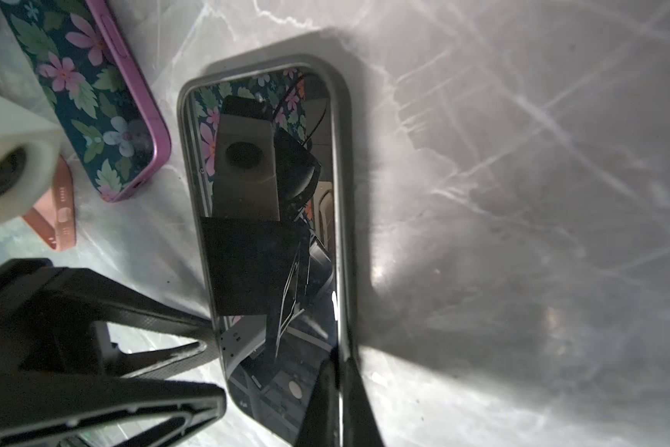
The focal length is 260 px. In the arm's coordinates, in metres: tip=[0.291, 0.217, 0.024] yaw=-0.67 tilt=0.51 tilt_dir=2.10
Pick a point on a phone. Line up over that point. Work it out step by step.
Phone: pixel (68, 36)
Spot straight below the gripper: (346, 347)
Error right in the picture ≈ -0.138 m
Error up in the picture ≈ 0.120 m
Picture right, in the arm's axes = (cos(yaw), sin(yaw)) = (cos(-0.67), sin(-0.67)) = (0.784, -0.621)
Picture up, in the arm's axes = (-sin(yaw), cos(yaw)) = (0.621, 0.784)
Move = error right × picture right + error up × picture up = -0.138 × (0.784, -0.621) + 0.120 × (0.621, 0.784) = (-0.034, 0.180) m
Target = tip + move = (0.291, 0.217) + (-0.034, 0.180) = (0.257, 0.397) m
Length of the move = √((-0.034)² + 0.180²) = 0.183 m
Lined up to begin with (within 0.02 m)? 0.183 ≥ 0.02, so no
